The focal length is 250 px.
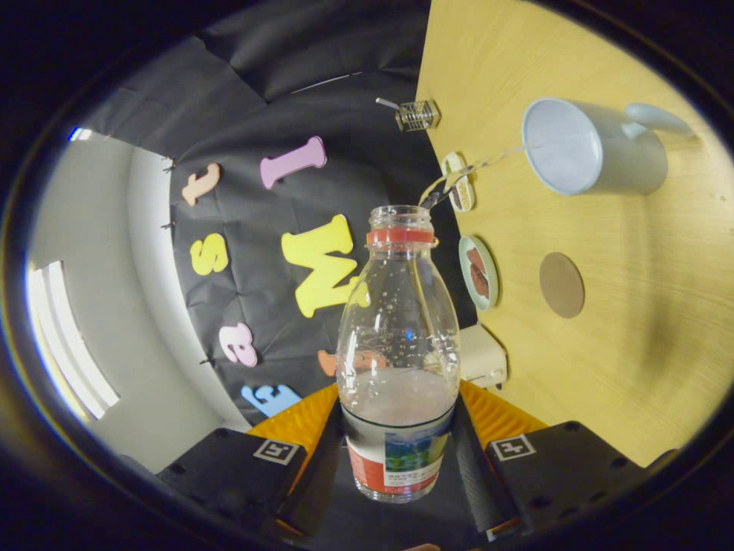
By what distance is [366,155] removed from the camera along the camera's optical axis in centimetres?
78.3

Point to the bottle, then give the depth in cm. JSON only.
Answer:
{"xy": [399, 344], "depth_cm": 9.4}

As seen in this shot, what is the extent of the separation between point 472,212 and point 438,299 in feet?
1.65

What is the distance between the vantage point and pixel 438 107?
46.0 cm

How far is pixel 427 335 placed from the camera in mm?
94

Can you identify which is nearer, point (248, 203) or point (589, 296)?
point (589, 296)

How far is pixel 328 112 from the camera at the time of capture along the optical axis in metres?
0.79

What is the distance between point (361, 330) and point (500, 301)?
1.681ft

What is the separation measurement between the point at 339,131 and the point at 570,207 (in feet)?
2.86

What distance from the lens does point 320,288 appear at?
2.955 ft

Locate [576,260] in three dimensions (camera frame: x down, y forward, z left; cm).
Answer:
(-2.2, 20.0, -22.2)

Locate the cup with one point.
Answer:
[586,149]

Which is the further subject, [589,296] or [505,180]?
[505,180]

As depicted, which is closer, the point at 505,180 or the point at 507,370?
the point at 505,180

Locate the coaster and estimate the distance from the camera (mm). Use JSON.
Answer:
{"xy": [561, 285], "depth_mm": 239}

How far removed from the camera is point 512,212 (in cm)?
33.3

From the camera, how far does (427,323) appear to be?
95 mm

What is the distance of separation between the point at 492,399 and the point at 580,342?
8.85 inches

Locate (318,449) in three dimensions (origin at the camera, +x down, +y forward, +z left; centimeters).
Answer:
(7.6, 7.3, 2.1)

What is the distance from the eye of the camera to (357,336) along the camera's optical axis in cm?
10.0
